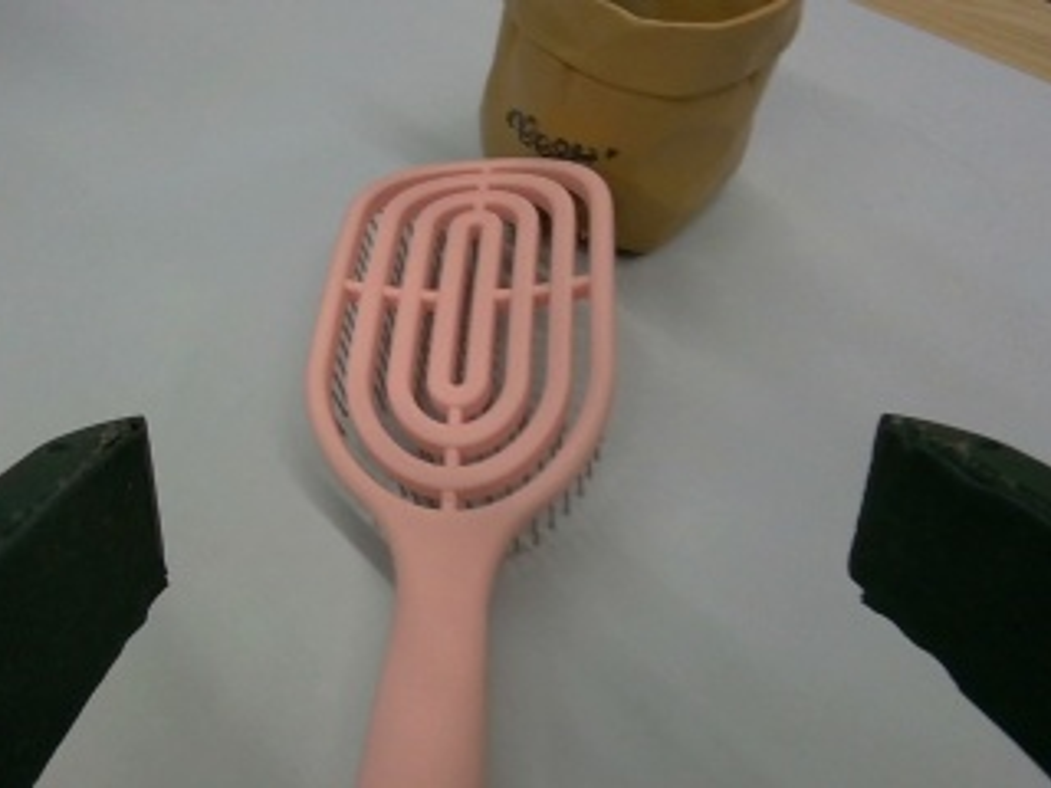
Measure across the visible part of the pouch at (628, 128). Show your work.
Actual size: about 7.9 cm
Edges: (481, 128), (750, 128)
Apparent size = 750 - 481 = 269 px
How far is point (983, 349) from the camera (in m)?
0.203
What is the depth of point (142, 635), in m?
0.169
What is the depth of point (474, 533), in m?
0.153
